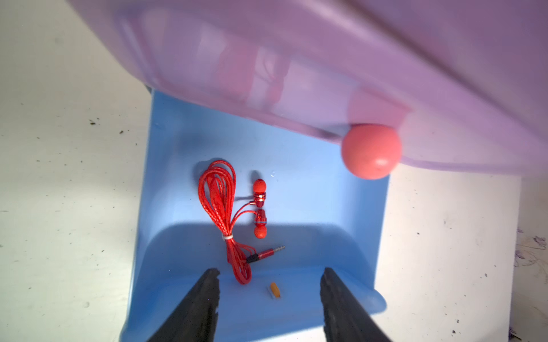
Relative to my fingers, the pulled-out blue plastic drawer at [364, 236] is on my right.
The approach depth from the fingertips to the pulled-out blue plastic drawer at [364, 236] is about 8.4 cm.
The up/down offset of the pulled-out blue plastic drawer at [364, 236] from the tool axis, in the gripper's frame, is 6.0 cm down.
